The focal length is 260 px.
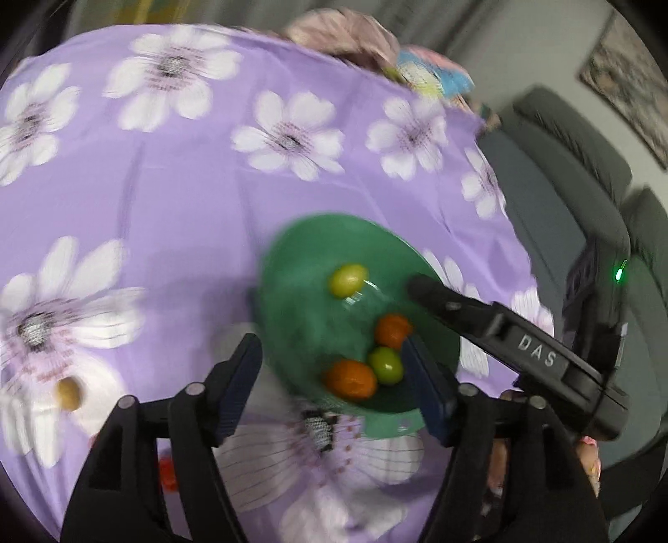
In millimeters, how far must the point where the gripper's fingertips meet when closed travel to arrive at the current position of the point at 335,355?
125

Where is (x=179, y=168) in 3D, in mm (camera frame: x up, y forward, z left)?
(153, 303, 229)

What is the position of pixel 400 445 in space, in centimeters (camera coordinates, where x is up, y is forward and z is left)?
(-17.2, 20.7, -6.5)

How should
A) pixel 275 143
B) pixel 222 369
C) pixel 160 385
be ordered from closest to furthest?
pixel 222 369
pixel 160 385
pixel 275 143

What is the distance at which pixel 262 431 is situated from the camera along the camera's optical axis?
6.32 inches

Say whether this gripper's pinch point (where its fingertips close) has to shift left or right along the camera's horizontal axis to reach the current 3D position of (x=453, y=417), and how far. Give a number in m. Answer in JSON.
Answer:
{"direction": "right", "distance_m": 0.035}

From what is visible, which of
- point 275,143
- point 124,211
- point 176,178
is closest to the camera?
point 124,211

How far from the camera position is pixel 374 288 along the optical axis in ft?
1.03

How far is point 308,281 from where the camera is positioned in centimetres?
27.8

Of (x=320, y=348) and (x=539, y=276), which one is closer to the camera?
(x=320, y=348)

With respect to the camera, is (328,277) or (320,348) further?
(328,277)

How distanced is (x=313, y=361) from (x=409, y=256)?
6.21 inches

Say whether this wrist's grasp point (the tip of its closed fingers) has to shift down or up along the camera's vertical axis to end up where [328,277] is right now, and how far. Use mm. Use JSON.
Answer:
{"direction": "up", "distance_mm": 29}

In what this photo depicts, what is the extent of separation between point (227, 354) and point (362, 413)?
0.370 ft

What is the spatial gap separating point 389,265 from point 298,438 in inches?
8.40

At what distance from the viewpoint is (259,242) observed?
0.28m

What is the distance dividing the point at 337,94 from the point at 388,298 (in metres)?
0.43

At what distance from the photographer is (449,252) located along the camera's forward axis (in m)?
0.53

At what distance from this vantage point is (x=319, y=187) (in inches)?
16.41

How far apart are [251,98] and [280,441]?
0.52m

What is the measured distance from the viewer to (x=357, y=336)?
0.890ft

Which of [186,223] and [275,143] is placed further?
[275,143]

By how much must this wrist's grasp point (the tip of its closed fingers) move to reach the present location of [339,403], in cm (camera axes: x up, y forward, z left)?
(-4.6, 1.5, -0.3)

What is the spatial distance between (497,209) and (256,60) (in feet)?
2.22

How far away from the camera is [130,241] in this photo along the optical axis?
21.2cm

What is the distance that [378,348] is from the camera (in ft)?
0.83

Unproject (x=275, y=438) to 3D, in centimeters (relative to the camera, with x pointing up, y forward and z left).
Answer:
(-12.3, 15.8, 4.4)
